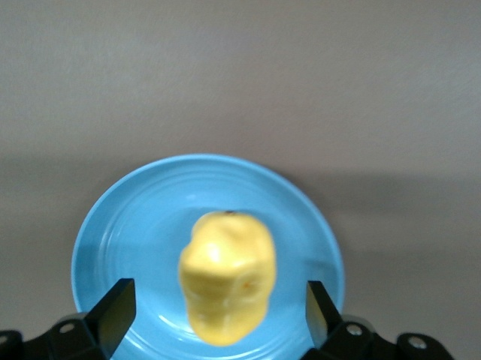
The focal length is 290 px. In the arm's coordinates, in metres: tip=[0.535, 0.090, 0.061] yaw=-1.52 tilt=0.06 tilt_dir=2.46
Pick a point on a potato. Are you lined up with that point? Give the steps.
Potato: pixel (227, 273)
Going straight down, the gripper lands at: (224, 277)
Offset right in the picture ≈ 0.002 m
Offset up in the picture ≈ 0.002 m
Picture right, in the arm's axes = (cos(yaw), sin(yaw)) = (cos(-1.52), sin(-1.52)) = (0.051, -0.999)
Picture up, in the arm's axes = (-sin(yaw), cos(yaw)) = (0.999, 0.051)
Move = offset right × picture right + offset up × picture up = 0.002 × (0.051, -0.999) + 0.002 × (0.999, 0.051) = (0.002, -0.002) m
New position = tip + move = (0.535, 0.090) + (0.002, -0.002) = (0.537, 0.088) m
Distance to move = √(0.002² + (-0.002)²) = 0.003 m
Lined up (within 0.02 m)? 0.003 < 0.02, so yes
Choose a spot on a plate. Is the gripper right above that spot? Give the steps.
Plate: pixel (128, 225)
Going straight down, the gripper lands at: (224, 277)
Offset right in the picture ≈ -0.076 m
Offset up in the picture ≈ 0.018 m
Picture right, in the arm's axes = (cos(yaw), sin(yaw)) = (cos(-1.52), sin(-1.52)) = (0.051, -0.999)
Picture up, in the arm's axes = (-sin(yaw), cos(yaw)) = (0.999, 0.051)
Move = offset right × picture right + offset up × picture up = -0.076 × (0.051, -0.999) + 0.018 × (0.999, 0.051) = (0.014, 0.077) m
New position = tip + move = (0.535, 0.090) + (0.014, 0.077) = (0.549, 0.167) m
Distance to move = √(0.014² + 0.077²) = 0.078 m
Lined up (within 0.02 m)? 0.078 ≥ 0.02, so no
